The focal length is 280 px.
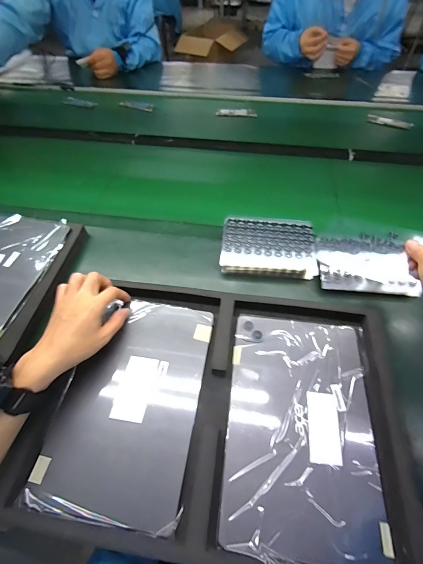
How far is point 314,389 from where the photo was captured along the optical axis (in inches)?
13.76

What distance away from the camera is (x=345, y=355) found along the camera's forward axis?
14.74 inches

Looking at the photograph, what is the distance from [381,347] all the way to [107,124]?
3.287ft

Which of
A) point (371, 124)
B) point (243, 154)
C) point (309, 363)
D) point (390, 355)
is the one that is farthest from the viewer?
point (371, 124)

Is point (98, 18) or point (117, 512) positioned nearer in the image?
point (117, 512)

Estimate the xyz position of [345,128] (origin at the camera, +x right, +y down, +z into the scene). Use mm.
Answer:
(445, -512, 925)

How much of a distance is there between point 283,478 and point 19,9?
1.612 meters

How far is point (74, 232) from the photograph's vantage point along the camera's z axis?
0.504 meters

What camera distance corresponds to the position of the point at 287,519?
0.921 feet

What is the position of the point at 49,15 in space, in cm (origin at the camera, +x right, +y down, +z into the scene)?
(-64.1, -105.8, 110.0)

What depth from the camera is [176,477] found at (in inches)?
12.00

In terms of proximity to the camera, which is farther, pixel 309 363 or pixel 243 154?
pixel 243 154

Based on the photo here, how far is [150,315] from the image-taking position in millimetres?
414

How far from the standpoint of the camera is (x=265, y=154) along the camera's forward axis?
73.2 centimetres

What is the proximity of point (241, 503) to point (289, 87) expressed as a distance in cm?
152.3

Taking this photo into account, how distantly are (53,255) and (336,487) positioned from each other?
1.667ft

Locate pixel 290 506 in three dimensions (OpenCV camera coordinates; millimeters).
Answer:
(81, 232, 287)

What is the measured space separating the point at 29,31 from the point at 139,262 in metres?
1.172

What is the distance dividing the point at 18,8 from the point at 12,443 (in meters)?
1.462

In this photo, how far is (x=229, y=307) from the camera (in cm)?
40.4

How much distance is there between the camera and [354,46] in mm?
1024

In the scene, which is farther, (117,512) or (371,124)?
(371,124)

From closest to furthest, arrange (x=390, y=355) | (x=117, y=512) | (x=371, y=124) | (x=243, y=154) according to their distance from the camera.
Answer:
(x=117, y=512) < (x=390, y=355) < (x=243, y=154) < (x=371, y=124)
